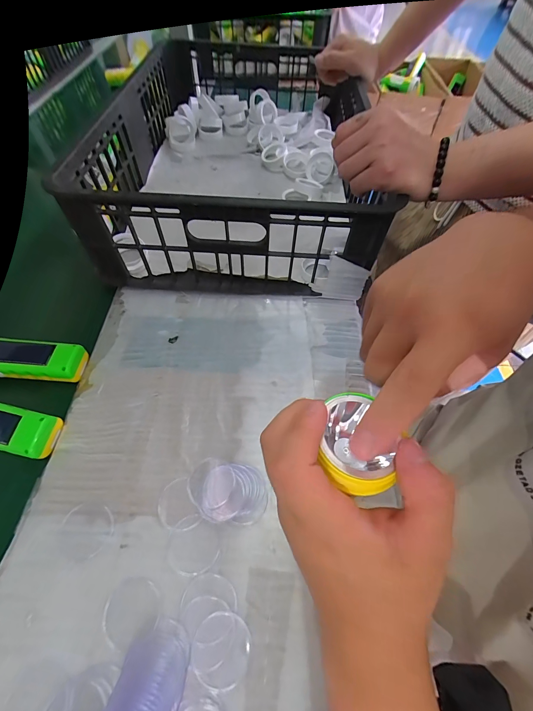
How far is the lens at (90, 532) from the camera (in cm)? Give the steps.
Endpoints: (82, 503), (82, 562)
Physical size ≈ 5.0 cm
Apparent size = 562 - 503 = 59 px
Focal length ≈ 300 px
Depth = focal length * physical size / apparent size = 300 * 5.0 / 59 = 25.4 cm
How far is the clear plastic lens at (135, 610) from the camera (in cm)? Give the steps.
Endpoints: (156, 586), (106, 637)
Physical size ≈ 5.5 cm
Apparent size = sqrt((156 - 106)^2 + (637 - 586)^2) = 71 px
Depth = focal length * physical size / apparent size = 300 * 5.5 / 71 = 23.2 cm
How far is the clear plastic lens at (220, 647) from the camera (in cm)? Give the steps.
Endpoints: (220, 611), (220, 692)
Physical size ≈ 6.0 cm
Apparent size = 692 - 611 = 81 px
Depth = focal length * physical size / apparent size = 300 * 6.0 / 81 = 22.2 cm
